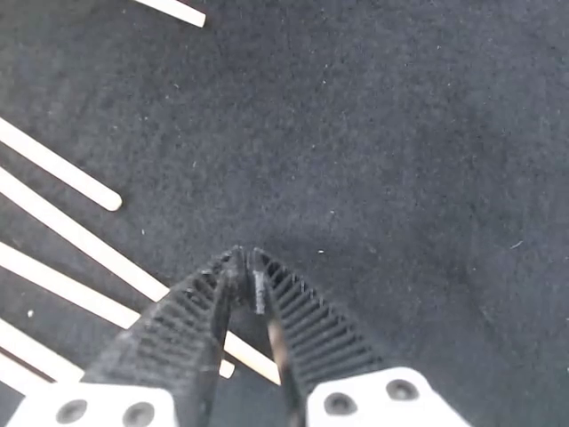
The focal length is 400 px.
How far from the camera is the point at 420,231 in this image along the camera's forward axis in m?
0.16

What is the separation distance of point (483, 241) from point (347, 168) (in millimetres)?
64

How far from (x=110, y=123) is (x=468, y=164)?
141 mm

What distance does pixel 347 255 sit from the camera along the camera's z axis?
0.16m

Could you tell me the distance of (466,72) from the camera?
0.17 m

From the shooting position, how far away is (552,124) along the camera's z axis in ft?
0.57

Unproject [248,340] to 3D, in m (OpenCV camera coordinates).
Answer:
(-0.018, 0.047, 0.150)

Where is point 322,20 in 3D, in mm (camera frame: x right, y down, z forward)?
(10, -76, 159)

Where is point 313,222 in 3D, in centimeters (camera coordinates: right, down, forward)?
(0.6, 0.3, 15.5)

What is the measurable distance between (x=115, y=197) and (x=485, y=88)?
0.508ft

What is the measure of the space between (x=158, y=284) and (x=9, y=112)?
7.9 centimetres

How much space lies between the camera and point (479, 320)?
6.43 inches

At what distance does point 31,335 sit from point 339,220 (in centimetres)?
11.5

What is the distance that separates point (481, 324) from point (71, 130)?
0.17m

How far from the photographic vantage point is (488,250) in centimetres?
16.6

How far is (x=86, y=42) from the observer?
146mm

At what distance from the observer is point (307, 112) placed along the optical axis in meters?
0.16

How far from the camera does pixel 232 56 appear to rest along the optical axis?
0.15m
